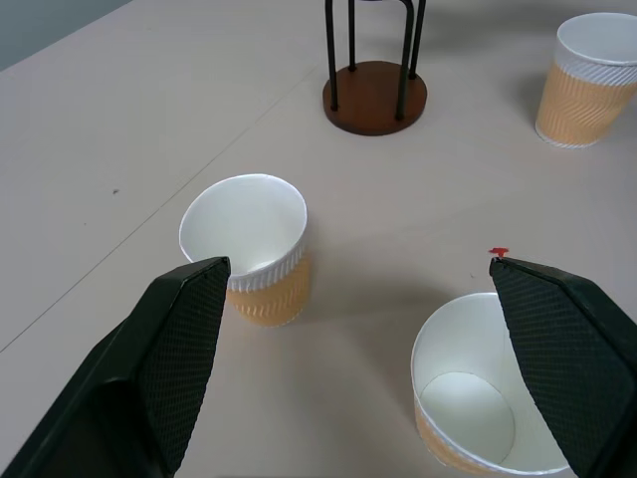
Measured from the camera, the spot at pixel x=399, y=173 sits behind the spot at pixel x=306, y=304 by 2.4in.
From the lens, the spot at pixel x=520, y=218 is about 11.8in away.
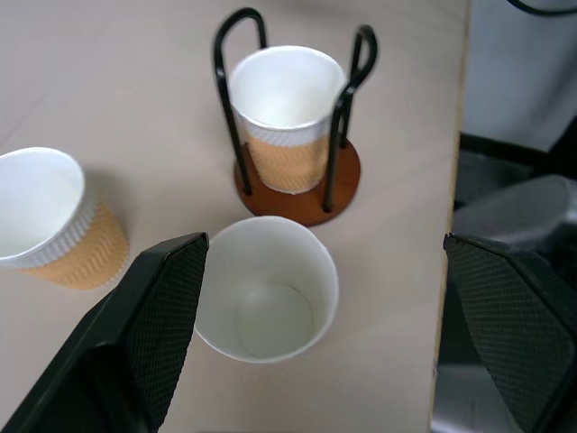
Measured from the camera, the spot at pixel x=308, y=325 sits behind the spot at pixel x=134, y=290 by 7.2in.
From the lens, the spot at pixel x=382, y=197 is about 11.5in away.
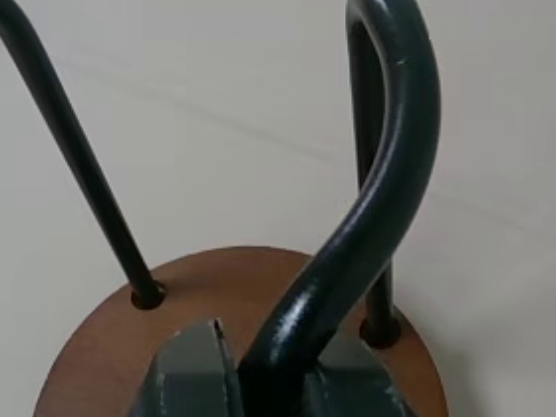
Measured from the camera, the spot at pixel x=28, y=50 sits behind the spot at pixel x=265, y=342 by 2.0in.
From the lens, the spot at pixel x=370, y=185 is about 3.2in away.
